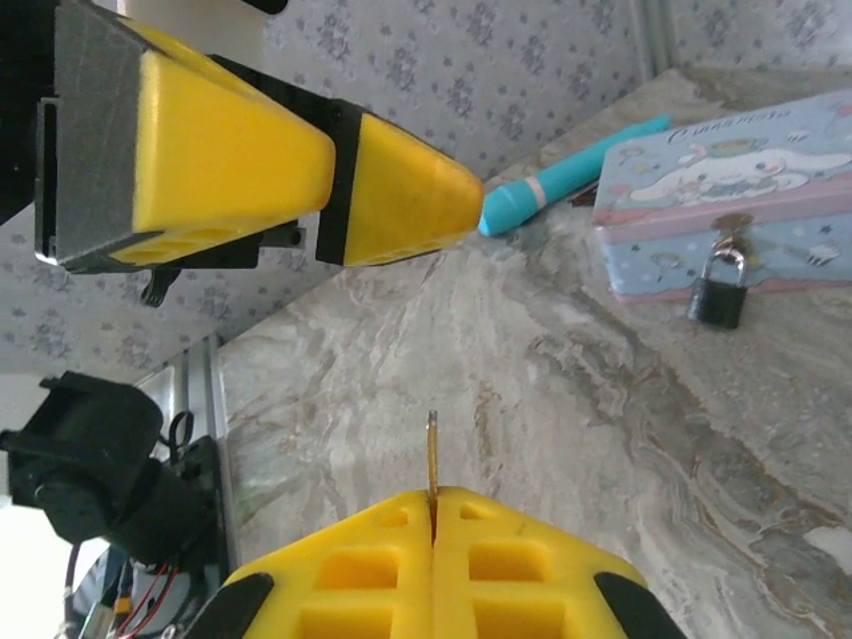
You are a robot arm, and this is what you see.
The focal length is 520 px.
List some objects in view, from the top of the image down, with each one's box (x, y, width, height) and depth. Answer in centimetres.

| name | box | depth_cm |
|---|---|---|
| blue pink tin box | [592, 91, 260, 211] | 32.5 |
| turquoise marker | [478, 116, 193, 121] | 53.0 |
| black padlock | [687, 242, 61, 88] | 34.6 |

